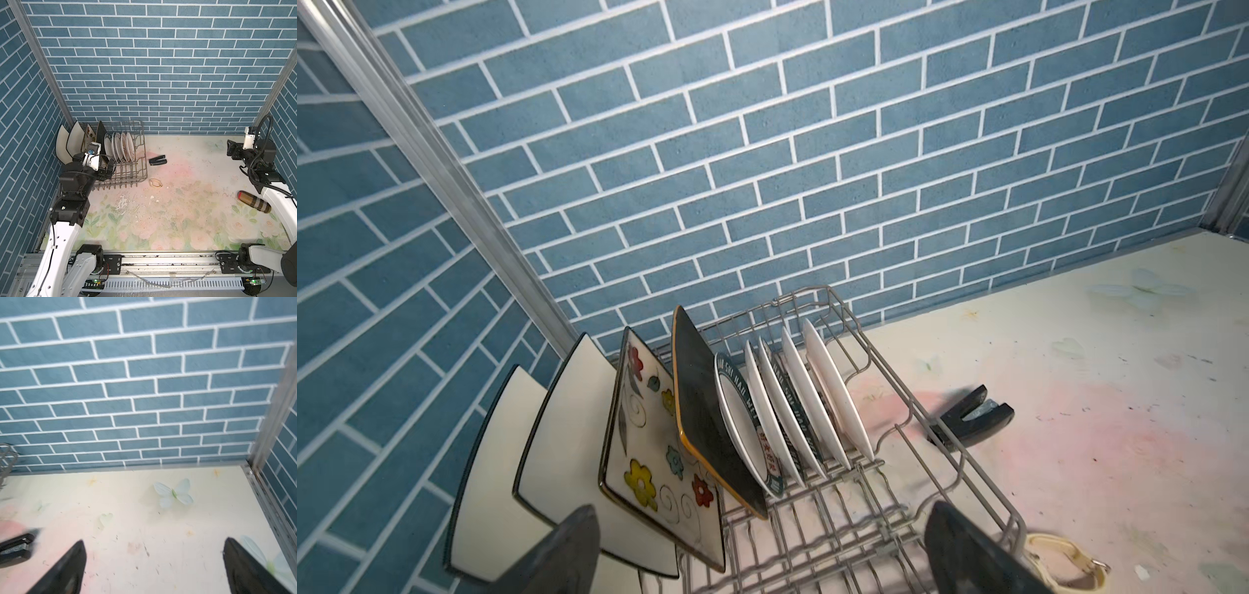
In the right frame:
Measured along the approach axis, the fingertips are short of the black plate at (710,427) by 202 millimetres.
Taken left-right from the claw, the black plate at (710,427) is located 55 millimetres to the left.
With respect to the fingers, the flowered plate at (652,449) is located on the left.
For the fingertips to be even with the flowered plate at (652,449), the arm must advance 195 millimetres.
